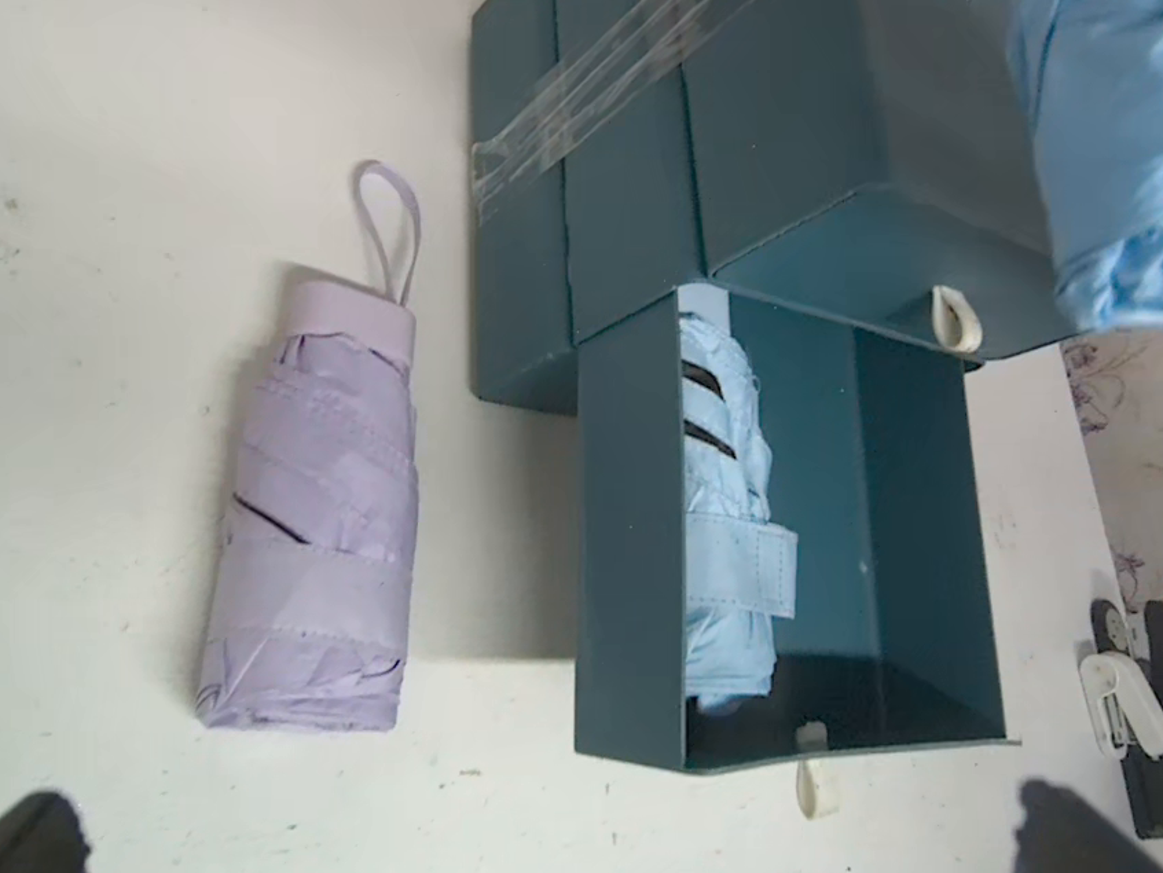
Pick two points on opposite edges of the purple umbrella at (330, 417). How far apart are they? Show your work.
Actual size ≈ 23.2 cm
Edge pixels: (295, 728), (360, 166)
Size in the image = √((360 − 295)² + (728 − 166)²) = 566 px
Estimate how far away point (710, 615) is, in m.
0.33
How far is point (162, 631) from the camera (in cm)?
32.5
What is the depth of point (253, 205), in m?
0.40
